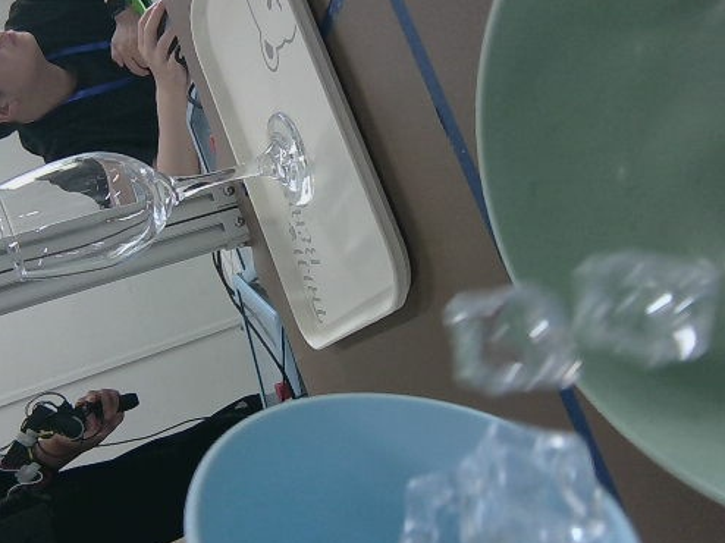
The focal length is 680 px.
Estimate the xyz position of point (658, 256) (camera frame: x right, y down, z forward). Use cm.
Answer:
(8.2, -0.4, 19.3)

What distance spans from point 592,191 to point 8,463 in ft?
3.914

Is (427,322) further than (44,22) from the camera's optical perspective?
No

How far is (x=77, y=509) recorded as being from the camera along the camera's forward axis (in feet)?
4.741

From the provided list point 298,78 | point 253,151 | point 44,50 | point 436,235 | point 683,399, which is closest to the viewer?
point 683,399

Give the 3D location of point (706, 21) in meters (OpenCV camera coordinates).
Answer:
(0.086, -0.062, 0.172)

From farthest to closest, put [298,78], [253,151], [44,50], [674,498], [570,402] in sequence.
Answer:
[44,50], [253,151], [298,78], [570,402], [674,498]

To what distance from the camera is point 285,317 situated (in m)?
0.646

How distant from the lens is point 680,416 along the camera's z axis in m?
0.170

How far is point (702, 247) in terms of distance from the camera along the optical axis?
0.624 feet

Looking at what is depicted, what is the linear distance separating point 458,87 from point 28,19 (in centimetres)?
136.1

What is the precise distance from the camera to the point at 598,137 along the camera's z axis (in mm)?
189

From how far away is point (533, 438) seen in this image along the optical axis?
0.188m

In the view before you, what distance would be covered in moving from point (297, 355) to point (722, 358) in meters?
0.501

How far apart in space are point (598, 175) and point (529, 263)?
0.102 ft

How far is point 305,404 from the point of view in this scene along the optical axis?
0.617 ft

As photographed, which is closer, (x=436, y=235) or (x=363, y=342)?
(x=436, y=235)

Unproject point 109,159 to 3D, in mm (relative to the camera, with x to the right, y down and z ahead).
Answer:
(-162, -72, 428)

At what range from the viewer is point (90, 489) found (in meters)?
1.480

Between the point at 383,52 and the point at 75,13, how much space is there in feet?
4.182

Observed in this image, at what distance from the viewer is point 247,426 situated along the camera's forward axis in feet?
0.586

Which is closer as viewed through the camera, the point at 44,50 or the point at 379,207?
the point at 379,207

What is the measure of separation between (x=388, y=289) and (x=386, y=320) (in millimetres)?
35
